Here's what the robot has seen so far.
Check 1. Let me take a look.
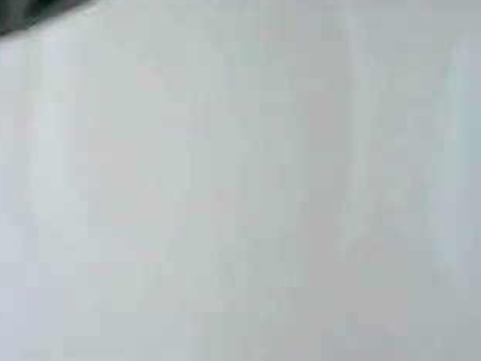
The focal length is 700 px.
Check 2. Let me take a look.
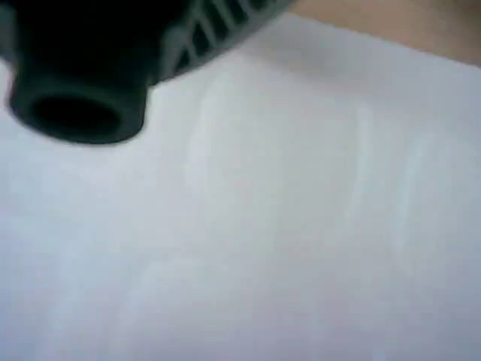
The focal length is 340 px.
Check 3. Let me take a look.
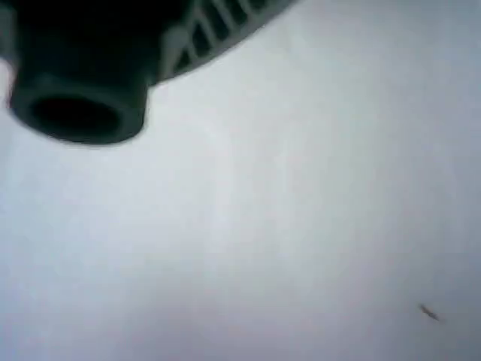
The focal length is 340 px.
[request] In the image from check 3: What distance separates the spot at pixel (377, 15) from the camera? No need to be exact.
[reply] Depth: 7 in.
